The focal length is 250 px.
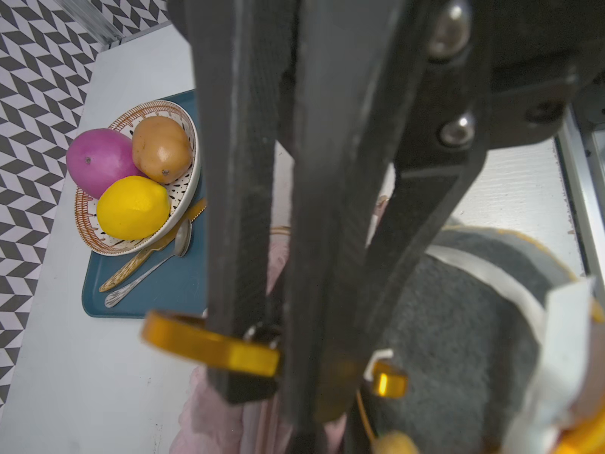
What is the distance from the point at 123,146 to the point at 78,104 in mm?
281

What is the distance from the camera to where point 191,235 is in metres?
0.317

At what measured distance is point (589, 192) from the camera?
0.654 feet

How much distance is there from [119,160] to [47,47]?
0.325 meters

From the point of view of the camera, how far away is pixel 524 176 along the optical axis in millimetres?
218

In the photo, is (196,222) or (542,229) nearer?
(542,229)

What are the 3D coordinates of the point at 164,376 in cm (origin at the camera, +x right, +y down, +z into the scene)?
(-15.5, 15.8, 28.4)

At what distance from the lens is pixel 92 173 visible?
0.296m

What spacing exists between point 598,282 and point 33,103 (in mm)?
723

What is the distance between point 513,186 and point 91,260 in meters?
0.500

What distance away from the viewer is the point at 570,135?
21.5 cm

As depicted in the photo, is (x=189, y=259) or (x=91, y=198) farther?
(x=91, y=198)

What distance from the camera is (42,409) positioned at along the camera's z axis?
1.106 feet

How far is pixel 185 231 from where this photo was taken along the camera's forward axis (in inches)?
12.07

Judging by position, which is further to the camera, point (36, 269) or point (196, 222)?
point (36, 269)

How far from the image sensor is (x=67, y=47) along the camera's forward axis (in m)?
0.473

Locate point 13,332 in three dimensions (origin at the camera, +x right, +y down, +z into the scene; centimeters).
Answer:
(-42.0, 14.4, 38.2)

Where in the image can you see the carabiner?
(208,346)
